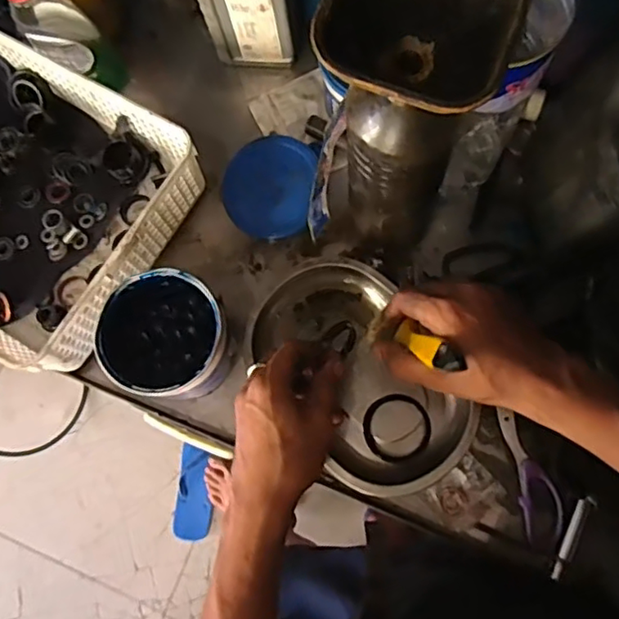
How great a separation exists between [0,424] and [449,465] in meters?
1.22

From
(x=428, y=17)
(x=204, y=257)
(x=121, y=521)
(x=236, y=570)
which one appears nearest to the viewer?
(x=428, y=17)

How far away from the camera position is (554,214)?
1.681 ft

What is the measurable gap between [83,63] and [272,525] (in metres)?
0.47

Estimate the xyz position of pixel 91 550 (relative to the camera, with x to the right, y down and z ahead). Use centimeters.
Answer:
(-49.0, 54.1, 139.2)

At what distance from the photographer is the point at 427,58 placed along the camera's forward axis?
1.062 feet

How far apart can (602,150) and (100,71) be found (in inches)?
19.67

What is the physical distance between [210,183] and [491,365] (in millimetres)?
338

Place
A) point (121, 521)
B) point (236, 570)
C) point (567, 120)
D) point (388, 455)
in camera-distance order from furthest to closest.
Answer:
1. point (121, 521)
2. point (388, 455)
3. point (567, 120)
4. point (236, 570)

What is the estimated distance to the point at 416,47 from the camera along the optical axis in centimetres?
32.4

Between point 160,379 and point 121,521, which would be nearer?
point 160,379

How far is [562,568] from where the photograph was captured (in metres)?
0.49

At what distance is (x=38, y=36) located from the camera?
0.55 m

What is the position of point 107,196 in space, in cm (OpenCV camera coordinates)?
(-20.1, -11.3, 59.6)

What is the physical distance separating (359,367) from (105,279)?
23.9 cm

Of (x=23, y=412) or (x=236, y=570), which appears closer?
(x=236, y=570)

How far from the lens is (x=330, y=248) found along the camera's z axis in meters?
0.59

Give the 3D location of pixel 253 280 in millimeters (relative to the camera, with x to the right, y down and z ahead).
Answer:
(-55, -29, 585)

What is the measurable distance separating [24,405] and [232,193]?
106.9 centimetres

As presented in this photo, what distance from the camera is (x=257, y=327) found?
1.831 feet

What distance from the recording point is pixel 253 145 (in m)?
0.60

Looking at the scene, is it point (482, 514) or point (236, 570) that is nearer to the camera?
point (236, 570)

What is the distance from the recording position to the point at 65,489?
1.40 m
